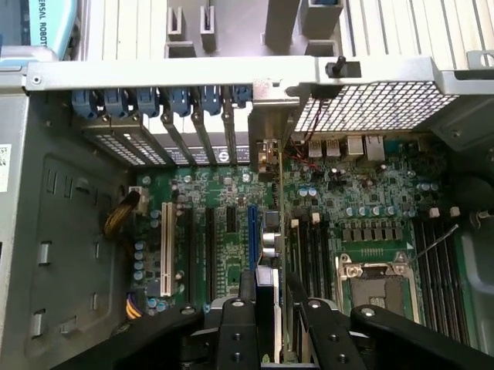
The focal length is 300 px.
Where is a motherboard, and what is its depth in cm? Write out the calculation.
Position in the image: (364, 216)
Edge pixels: (135, 222), (457, 243)
Span in pixels = sqrt((457 - 135)^2 + (243 - 222)^2) = 323 px
Physical span: about 31.6 cm
Depth = focal length * physical span / span in pixels = 300 * 31.6 / 323 = 29.3 cm
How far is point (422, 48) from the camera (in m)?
0.365
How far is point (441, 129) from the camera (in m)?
0.257
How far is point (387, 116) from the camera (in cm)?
25.1
